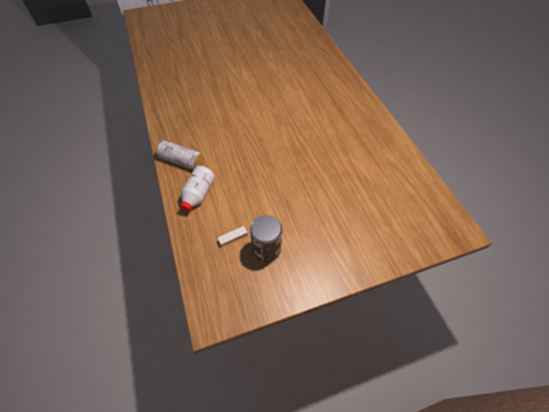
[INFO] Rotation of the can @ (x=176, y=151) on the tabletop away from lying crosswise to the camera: 23 deg
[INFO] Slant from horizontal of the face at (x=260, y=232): 0 deg
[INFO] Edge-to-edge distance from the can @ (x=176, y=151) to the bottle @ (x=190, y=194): 0.012 meters
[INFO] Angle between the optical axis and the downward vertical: 33 deg
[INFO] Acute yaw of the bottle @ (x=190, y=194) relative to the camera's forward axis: 18 deg
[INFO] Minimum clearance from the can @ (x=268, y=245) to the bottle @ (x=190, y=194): 0.180 meters
